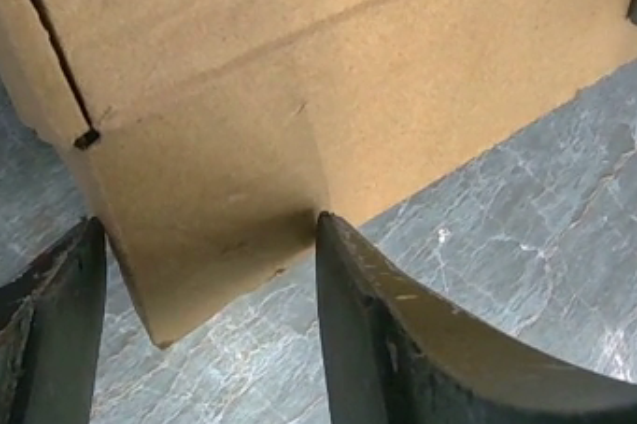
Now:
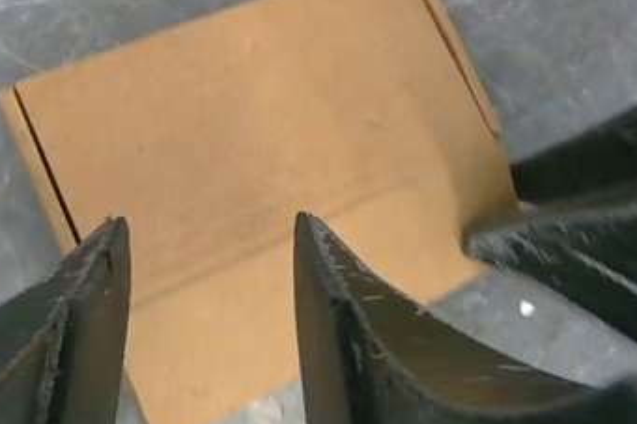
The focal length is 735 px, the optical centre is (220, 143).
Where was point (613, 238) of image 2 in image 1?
out of view
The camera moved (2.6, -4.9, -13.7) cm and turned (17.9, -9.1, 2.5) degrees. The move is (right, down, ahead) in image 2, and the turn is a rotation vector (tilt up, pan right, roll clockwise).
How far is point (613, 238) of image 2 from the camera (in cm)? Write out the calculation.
In image 1: out of view, so can't triangulate
Depth: about 25.1 cm
